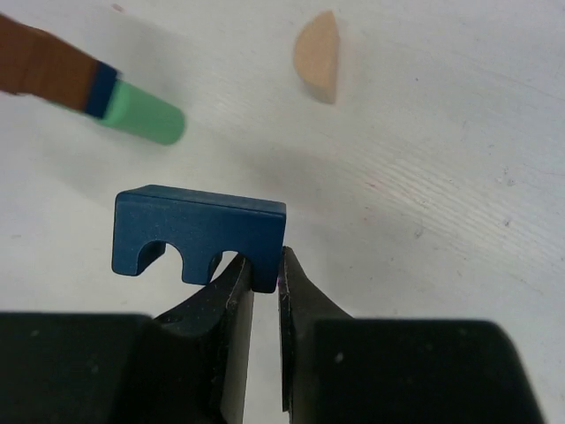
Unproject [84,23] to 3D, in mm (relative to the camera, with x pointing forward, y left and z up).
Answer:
(282, 164, 160)

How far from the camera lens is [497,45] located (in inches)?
7.63

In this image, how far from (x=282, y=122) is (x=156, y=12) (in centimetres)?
13.7

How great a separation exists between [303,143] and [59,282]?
0.23m

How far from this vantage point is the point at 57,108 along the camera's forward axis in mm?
289

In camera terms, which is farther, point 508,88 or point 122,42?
point 122,42

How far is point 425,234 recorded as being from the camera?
0.20m

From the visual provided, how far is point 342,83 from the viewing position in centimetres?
21.9

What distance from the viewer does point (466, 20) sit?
0.20 metres

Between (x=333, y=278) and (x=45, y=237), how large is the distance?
9.71 inches

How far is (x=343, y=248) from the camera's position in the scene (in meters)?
0.22

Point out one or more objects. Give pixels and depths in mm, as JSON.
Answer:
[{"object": "blue notched block", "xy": [199, 230], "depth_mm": 121}]

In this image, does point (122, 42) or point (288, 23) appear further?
point (122, 42)

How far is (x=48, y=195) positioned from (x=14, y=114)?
8.4 centimetres

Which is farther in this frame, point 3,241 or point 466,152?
point 3,241

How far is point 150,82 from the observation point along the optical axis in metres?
0.26

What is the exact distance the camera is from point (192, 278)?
12.6 centimetres

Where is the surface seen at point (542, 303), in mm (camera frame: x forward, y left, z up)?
(186, -141, -47)
